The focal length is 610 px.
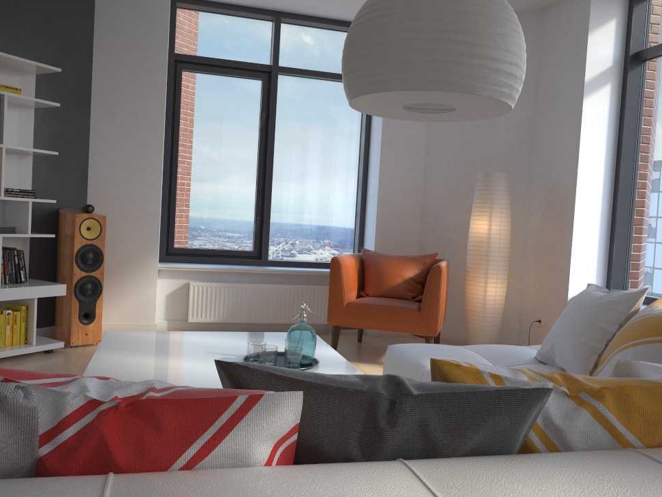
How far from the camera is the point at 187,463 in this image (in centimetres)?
85

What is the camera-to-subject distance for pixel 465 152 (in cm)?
561

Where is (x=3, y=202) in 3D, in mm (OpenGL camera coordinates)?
(-2375, 334, -4432)

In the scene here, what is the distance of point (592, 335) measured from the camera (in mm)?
2715

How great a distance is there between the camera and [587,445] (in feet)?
3.49

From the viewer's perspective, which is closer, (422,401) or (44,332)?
(422,401)

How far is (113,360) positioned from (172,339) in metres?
0.50

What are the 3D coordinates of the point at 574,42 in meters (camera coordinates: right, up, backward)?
(1.92, 1.62, -4.80)

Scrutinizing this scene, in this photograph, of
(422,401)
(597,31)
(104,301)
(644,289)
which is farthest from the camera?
(104,301)

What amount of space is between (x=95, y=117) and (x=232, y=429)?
4.77 metres

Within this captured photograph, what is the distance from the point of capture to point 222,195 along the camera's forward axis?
5806mm

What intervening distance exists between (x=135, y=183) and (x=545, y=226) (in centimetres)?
346

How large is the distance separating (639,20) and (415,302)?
9.11 ft

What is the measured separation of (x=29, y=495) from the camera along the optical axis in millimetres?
720

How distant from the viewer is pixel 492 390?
3.20 feet

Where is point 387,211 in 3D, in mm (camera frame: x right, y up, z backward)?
(535, 350, -5746)

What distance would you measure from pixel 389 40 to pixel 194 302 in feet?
13.2

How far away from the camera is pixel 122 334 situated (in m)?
3.04

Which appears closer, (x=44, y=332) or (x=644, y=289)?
(x=644, y=289)

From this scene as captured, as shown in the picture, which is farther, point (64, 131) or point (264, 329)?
point (264, 329)

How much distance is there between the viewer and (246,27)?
5.77m

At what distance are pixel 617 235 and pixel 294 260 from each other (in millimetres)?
2899

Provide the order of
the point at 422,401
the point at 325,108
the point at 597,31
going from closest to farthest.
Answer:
1. the point at 422,401
2. the point at 597,31
3. the point at 325,108
